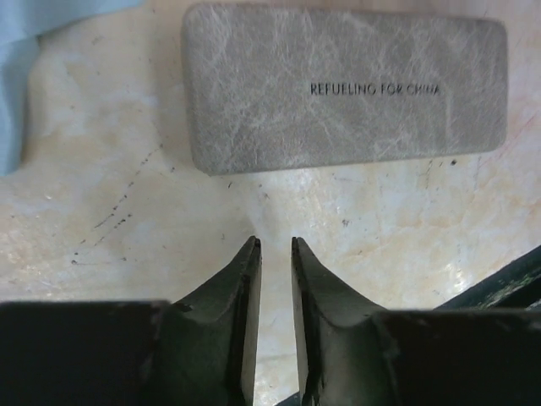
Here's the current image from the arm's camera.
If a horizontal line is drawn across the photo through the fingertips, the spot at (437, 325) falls below it.
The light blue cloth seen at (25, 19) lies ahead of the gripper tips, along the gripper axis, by 42 millimetres.
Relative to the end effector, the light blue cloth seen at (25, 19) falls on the left.
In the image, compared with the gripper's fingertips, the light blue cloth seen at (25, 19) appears higher.
